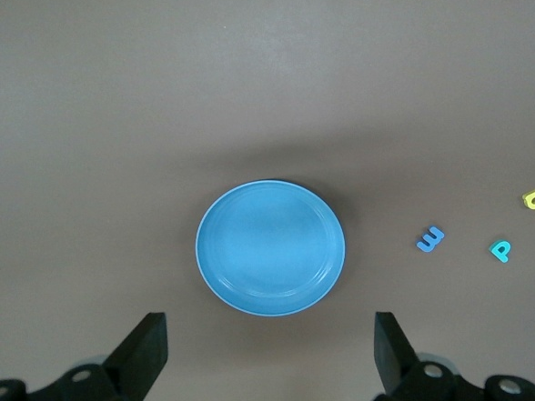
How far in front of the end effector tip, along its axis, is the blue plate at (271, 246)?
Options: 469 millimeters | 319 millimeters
319 millimeters
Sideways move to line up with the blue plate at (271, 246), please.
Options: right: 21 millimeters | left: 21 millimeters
left: 21 millimeters
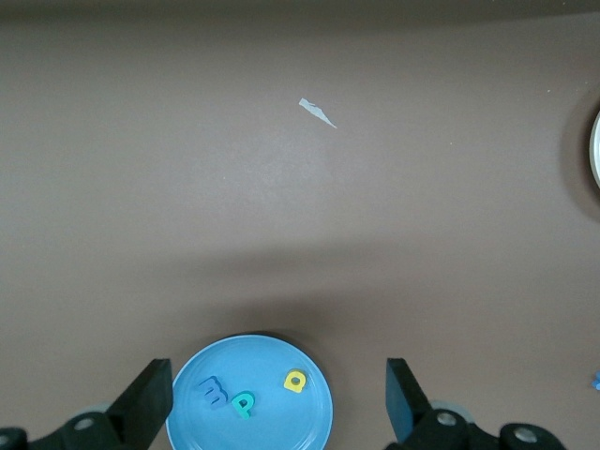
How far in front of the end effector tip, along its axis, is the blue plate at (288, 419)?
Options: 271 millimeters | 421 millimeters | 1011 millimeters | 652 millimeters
271 millimeters
